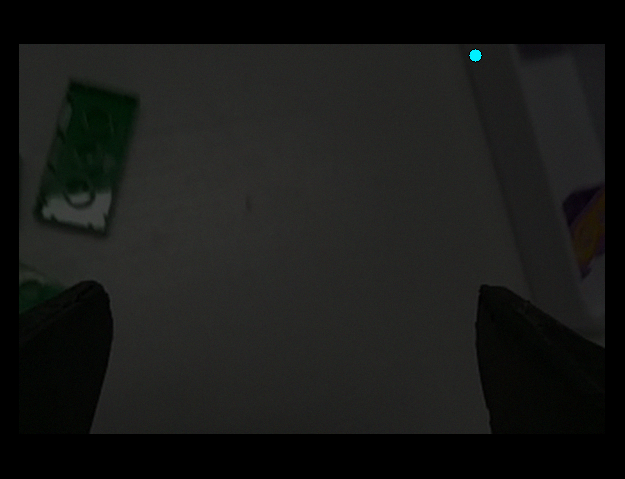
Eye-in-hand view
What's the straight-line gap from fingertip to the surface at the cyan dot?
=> 25 cm, roughly.
